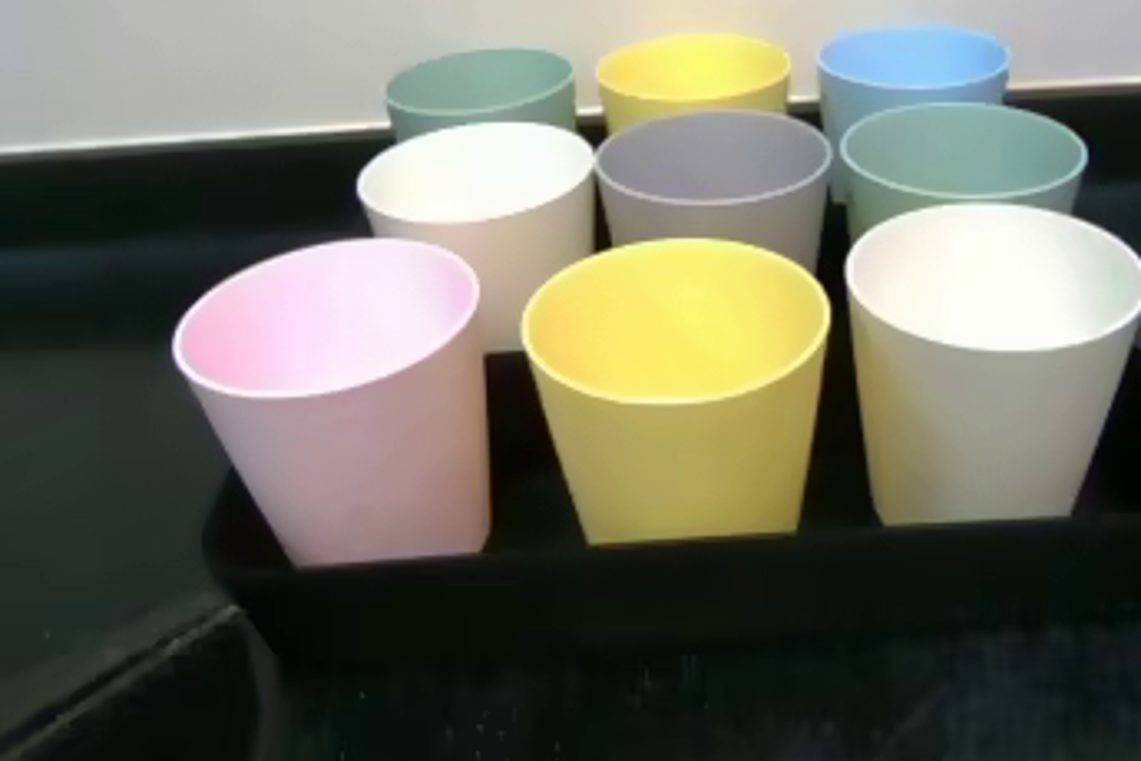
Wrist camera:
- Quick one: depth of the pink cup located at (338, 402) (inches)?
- 9.8 in
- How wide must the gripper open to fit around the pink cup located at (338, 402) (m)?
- 0.069 m
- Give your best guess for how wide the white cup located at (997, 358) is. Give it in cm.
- 6.5 cm
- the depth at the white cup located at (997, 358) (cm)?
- 24.6 cm
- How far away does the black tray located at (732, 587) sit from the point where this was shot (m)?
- 0.271 m
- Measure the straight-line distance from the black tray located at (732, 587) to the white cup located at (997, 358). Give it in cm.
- 8.7 cm
